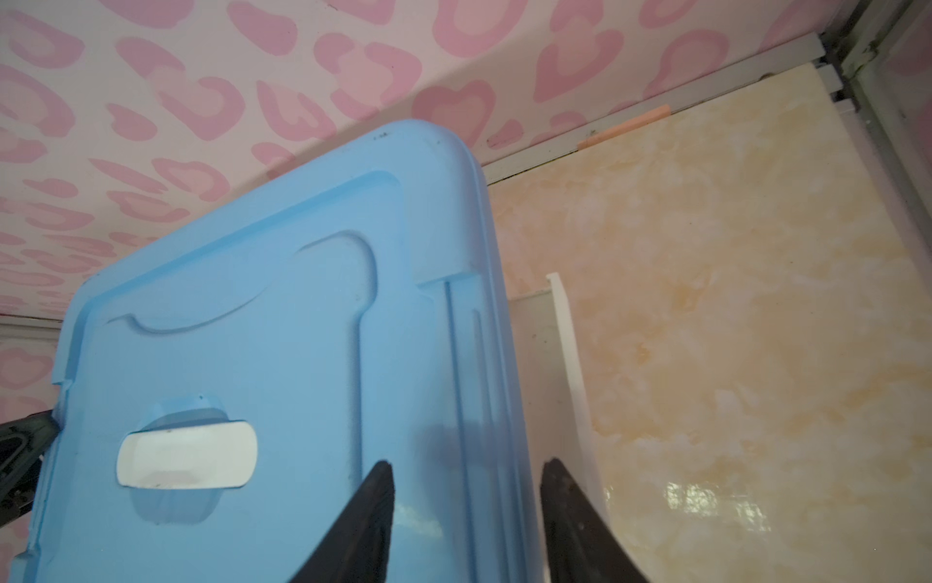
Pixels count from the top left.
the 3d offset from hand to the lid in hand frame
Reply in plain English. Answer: Travel 0.061 meters left, 0.018 meters up and 0.056 meters forward.
